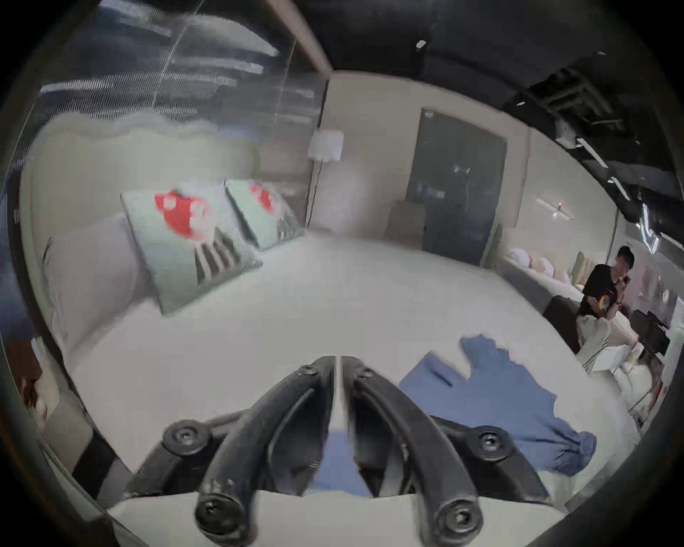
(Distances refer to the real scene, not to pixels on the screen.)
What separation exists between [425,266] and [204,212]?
1.066 m

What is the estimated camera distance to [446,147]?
2239 mm

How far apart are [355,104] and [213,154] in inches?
93.84

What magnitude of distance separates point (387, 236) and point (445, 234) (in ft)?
4.216

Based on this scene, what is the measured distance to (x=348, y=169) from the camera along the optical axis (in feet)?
8.513

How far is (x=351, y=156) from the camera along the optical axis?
2518mm

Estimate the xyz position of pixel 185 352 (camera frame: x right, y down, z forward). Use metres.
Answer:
(-0.318, 0.160, 0.309)

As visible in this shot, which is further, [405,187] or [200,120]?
[405,187]

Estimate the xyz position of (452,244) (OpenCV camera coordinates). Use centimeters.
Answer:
(166.3, -43.0, 274.0)

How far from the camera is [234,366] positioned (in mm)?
320

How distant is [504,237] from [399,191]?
1717 millimetres

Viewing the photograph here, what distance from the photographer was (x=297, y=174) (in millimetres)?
2180

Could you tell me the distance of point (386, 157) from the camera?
2.453 metres

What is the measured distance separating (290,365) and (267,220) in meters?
0.749

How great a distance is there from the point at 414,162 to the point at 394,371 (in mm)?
2818

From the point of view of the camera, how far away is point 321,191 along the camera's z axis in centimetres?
275.5

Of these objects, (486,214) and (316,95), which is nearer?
(316,95)

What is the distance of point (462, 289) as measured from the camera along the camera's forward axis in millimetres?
863

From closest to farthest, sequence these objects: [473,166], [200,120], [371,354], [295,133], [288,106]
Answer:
1. [371,354]
2. [200,120]
3. [288,106]
4. [295,133]
5. [473,166]

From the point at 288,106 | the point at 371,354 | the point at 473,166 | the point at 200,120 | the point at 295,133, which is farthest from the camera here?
the point at 473,166

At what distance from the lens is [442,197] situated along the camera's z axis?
2520 mm

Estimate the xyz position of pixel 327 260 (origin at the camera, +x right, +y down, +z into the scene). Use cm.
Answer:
(-6.7, -5.5, 89.3)

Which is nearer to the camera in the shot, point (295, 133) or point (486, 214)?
point (295, 133)
